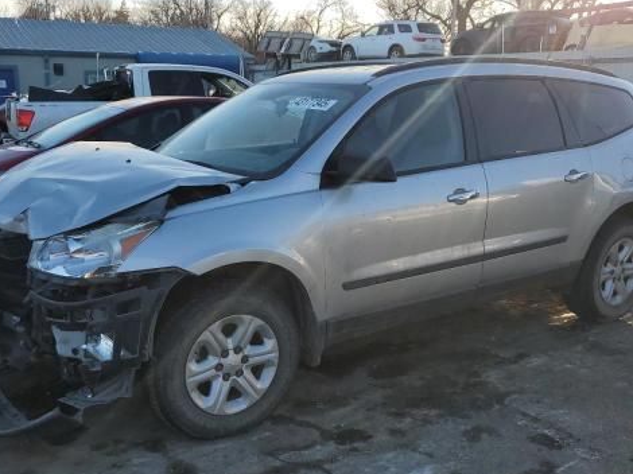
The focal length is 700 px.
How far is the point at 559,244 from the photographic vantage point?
477 centimetres

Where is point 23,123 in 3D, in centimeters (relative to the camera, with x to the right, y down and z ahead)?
(-432, -167, 1038)

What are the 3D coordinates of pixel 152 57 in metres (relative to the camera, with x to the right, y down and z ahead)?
(-8.07, -8.85, 34.93)

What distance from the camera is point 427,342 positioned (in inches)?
194

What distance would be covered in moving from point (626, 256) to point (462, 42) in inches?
690

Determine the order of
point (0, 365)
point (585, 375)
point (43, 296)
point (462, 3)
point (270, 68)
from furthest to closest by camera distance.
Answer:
point (462, 3) > point (270, 68) > point (585, 375) > point (0, 365) > point (43, 296)

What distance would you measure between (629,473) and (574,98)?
2739mm

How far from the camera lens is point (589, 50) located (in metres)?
17.8

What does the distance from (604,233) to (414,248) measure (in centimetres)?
188

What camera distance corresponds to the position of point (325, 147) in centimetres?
377

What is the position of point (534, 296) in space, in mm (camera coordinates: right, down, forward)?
(1877, 519, 6048)

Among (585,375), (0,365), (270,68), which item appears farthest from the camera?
(270,68)

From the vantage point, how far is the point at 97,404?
3.06 meters

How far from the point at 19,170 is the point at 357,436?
2417 millimetres

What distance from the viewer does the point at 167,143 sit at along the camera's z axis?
4630mm

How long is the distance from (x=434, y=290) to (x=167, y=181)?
1.74m

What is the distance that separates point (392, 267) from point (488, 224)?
2.52 ft

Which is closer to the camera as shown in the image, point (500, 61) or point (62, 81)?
point (500, 61)

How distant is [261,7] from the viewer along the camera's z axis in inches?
2622

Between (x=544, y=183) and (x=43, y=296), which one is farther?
(x=544, y=183)

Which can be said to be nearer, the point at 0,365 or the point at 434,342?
the point at 0,365

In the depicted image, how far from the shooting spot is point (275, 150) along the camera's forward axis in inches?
155

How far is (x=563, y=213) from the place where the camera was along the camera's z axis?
15.5 ft
